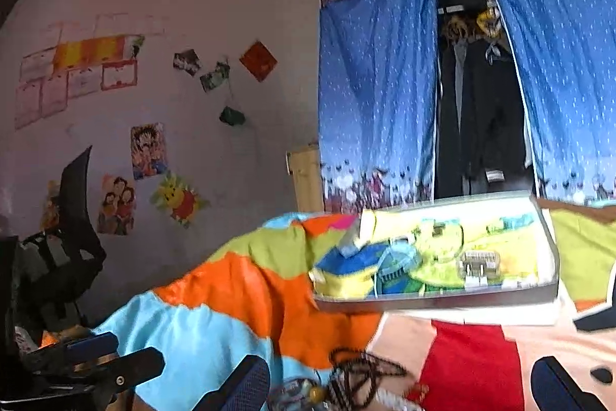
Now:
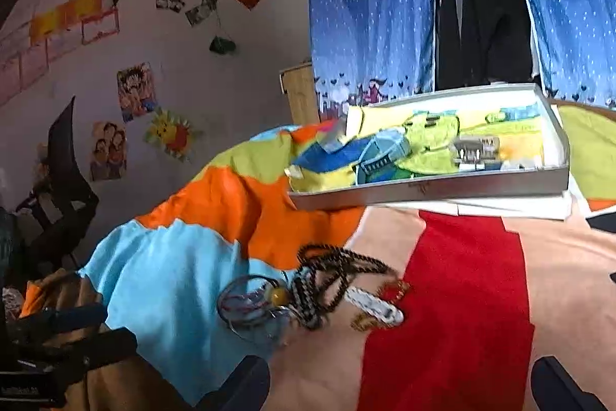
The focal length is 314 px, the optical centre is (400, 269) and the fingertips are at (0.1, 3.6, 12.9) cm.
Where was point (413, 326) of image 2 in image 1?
out of view
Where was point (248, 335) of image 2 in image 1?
out of view
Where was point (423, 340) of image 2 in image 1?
out of view
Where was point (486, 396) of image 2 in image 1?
out of view
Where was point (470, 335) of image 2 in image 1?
out of view
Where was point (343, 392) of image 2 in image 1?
out of view
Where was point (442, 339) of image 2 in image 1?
out of view
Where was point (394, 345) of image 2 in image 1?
out of view
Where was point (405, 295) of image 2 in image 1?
[426, 396]
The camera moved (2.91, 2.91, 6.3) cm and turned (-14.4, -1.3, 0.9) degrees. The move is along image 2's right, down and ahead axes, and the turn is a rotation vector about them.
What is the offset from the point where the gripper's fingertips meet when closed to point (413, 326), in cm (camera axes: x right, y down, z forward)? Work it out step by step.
In image 1: out of view, so can't triangulate
Depth by eye ≈ 22.3 cm
Right of the camera = (x − centre x) × depth / focal length = (413 − 400) × 22.3 / 314 = 0.9 cm
Down from the camera = (y − centre y) × depth / focal length = (326 − 269) × 22.3 / 314 = 4.0 cm
From the fingertips = (right, down, depth) − fingertips = (0.9, 4.0, 22.3) − (0.1, 3.6, 12.9) = (0.8, 0.4, 9.4) cm
Is that point where the fingertips would close? no
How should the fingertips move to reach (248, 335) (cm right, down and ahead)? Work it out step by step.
In image 1: out of view, so can't triangulate
Depth by eye ≈ 23.9 cm
Right of the camera ≈ -12.9 cm
Down from the camera ≈ 5.6 cm
From the fingertips = (right, down, depth) − fingertips = (-12.9, 5.6, 23.9) − (0.1, 3.6, 12.9) = (-13.0, 2.0, 11.0) cm
Is that point where the fingertips would close? no
